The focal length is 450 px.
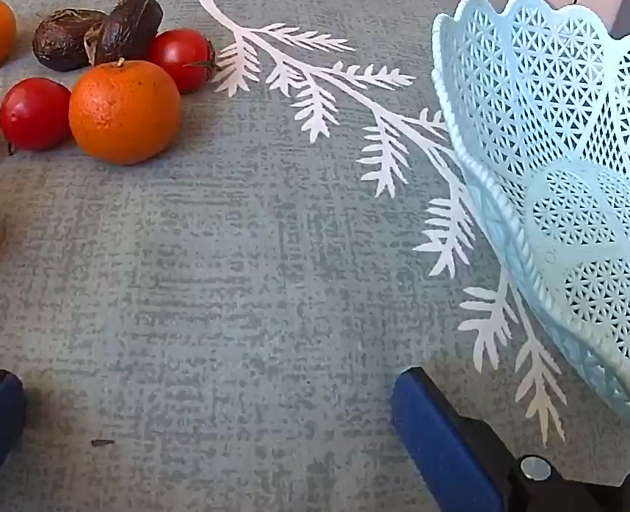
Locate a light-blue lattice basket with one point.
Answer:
[614,223]

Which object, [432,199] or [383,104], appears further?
[383,104]

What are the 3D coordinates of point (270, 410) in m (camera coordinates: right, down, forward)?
(-0.010, 0.039, 0.110)

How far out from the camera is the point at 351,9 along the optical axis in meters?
0.241

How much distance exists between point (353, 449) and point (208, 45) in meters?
0.155

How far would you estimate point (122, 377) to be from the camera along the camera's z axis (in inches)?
4.18

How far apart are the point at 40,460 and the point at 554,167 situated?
0.224 meters

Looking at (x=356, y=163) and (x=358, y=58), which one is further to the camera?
(x=358, y=58)

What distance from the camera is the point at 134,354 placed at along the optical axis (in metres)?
0.110

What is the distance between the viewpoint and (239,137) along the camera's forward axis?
16.3 centimetres

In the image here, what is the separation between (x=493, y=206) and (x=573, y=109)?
0.488 ft

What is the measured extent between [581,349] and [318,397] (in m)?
0.067

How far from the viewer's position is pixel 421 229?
15.3 centimetres

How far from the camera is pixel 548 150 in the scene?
0.190m

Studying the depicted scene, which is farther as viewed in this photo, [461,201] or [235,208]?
[461,201]

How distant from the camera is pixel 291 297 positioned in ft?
0.424

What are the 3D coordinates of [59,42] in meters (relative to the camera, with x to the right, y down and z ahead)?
(-0.110, -0.098, 0.163)

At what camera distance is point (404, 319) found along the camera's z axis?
132 millimetres
